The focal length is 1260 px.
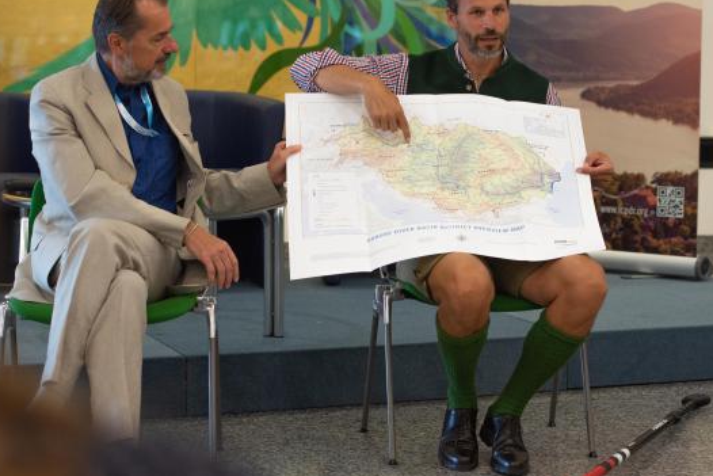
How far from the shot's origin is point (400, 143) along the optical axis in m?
3.34

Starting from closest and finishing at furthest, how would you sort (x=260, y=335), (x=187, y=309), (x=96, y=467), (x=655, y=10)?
(x=96, y=467)
(x=187, y=309)
(x=260, y=335)
(x=655, y=10)

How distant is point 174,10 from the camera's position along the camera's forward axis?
6.30 metres

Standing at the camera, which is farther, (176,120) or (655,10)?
(655,10)

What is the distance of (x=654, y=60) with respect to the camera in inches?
232

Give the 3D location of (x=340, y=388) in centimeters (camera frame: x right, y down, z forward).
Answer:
(-5, 47, 396)

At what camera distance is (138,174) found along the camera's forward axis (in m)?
3.25

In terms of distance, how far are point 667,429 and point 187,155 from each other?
164cm

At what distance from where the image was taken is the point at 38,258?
3.11 metres

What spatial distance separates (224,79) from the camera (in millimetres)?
6377

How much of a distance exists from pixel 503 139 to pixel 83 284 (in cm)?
116

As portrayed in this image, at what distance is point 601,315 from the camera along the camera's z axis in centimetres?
454

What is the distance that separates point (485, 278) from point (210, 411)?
759mm

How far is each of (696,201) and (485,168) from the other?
8.94ft

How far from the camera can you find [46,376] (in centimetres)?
276

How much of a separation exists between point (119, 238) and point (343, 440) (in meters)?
0.97

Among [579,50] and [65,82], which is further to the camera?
[579,50]

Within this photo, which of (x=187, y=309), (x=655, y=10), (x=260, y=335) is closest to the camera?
(x=187, y=309)

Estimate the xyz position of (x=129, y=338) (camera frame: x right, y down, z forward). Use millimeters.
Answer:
(-525, 232, 2924)

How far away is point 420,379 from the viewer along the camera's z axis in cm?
404

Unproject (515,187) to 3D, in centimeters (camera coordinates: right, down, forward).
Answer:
(42, -13, 333)

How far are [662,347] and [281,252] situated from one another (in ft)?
4.40

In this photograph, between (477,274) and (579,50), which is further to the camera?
(579,50)
